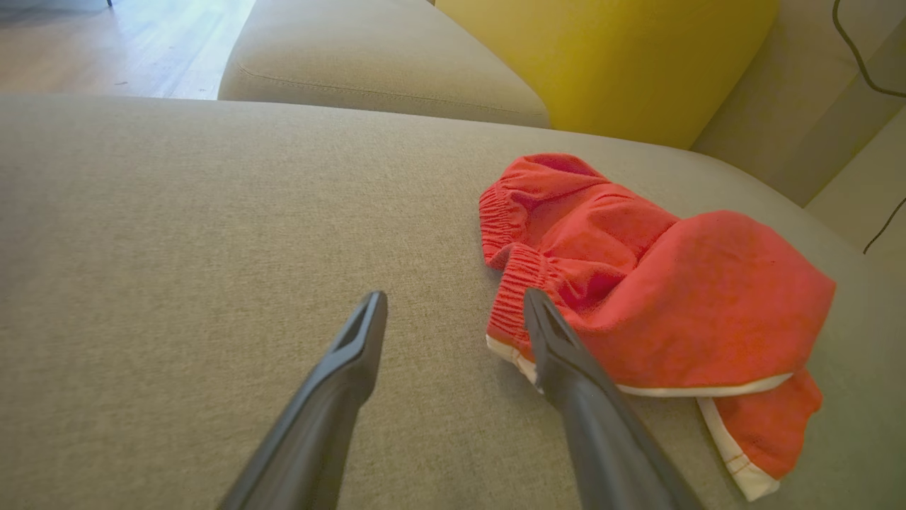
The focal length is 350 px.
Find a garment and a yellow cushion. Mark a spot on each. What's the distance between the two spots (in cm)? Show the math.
Garment: at (690, 296), depth ≈ 17.6 cm
Yellow cushion: at (631, 64), depth ≈ 57.5 cm
Difference in the image plane ≈ 40.4 cm
Depth difference = 57.5 − 17.6 = 39.9 cm
Distance = √(difference in the image plane² + depth difference²) = √(40.4² + 39.9²) = 56.8 cm
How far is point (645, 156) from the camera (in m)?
0.439
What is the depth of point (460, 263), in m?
0.207
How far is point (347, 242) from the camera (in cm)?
19.7
